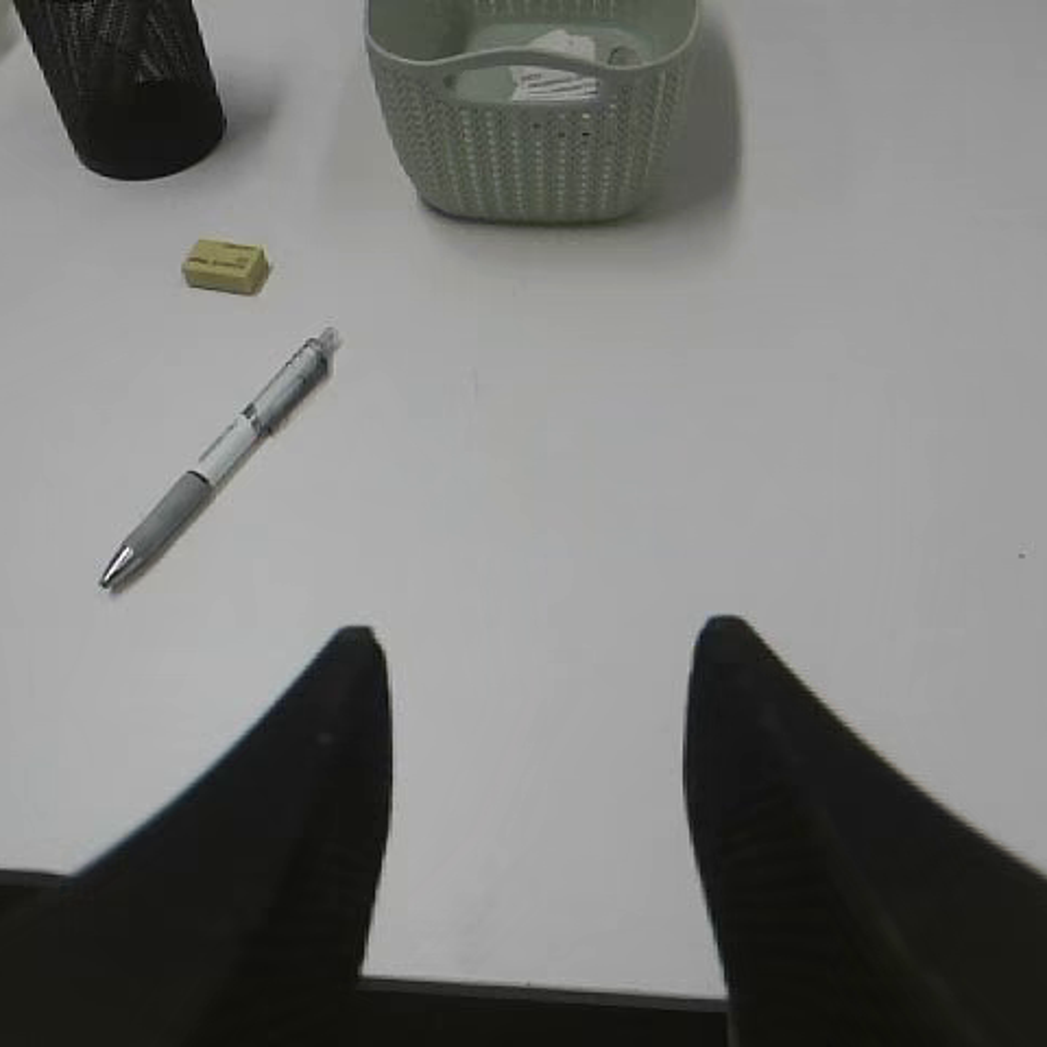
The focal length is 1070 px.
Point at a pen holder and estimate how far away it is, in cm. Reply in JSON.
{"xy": [125, 88], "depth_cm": 51.1}
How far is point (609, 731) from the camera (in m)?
0.36
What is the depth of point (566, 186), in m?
0.49
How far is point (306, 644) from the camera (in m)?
0.38
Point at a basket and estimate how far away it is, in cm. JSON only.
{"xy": [535, 131], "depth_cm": 47.1}
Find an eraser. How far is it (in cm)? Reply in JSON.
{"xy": [227, 267], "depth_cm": 48.9}
